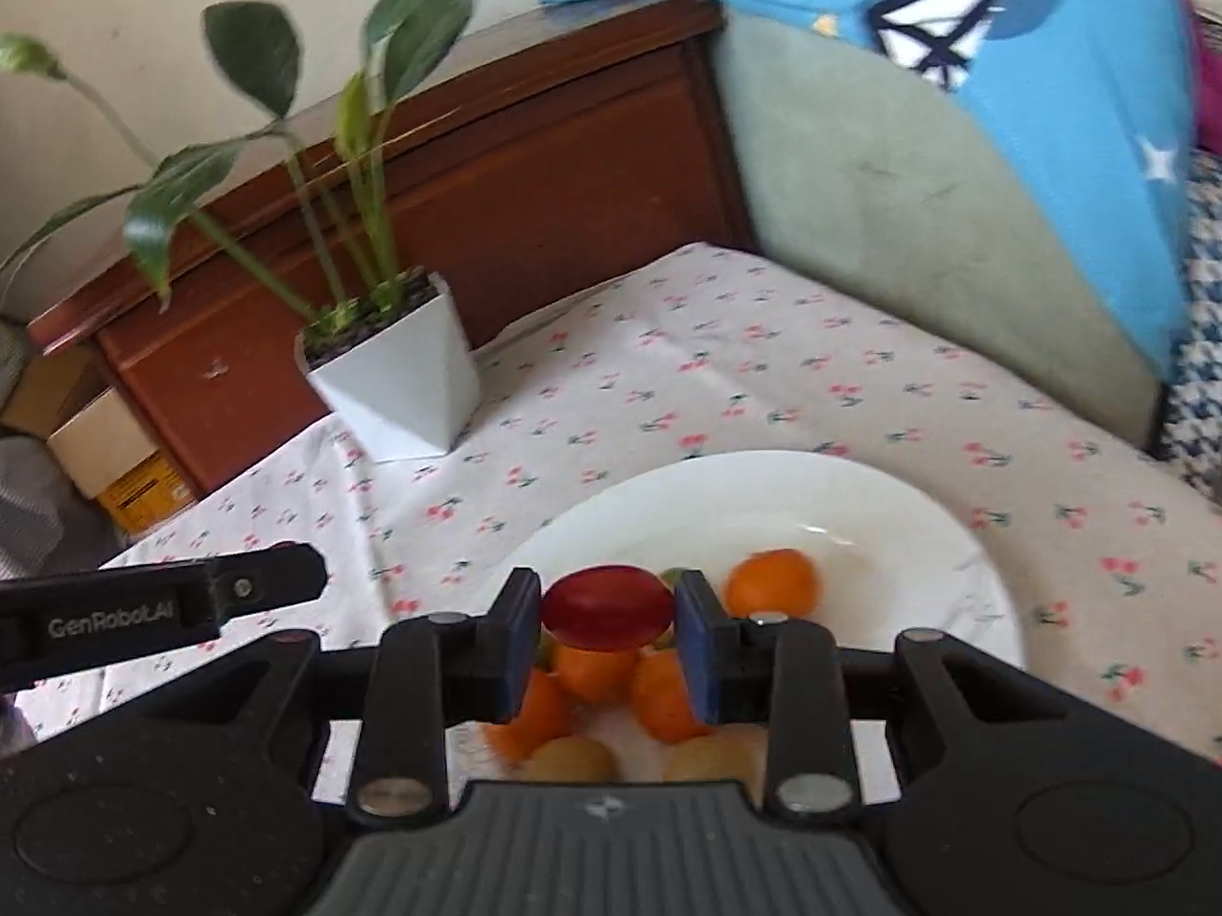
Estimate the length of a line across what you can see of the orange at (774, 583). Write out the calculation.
Actual span ≈ 3.0 cm
Edge pixels: (725, 583), (819, 583)
Apparent span = 819 − 725 = 94 px
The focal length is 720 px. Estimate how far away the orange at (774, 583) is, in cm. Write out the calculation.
Depth = focal length × actual span ÷ apparent span = 720 × 3.0 ÷ 94 = 23.0 cm
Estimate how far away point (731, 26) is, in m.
0.415
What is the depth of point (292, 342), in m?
0.428
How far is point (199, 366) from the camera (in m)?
0.409
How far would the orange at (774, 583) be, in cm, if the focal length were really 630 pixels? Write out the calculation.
Depth = focal length × actual span ÷ apparent span = 630 × 3.0 ÷ 94 = 20.1 cm
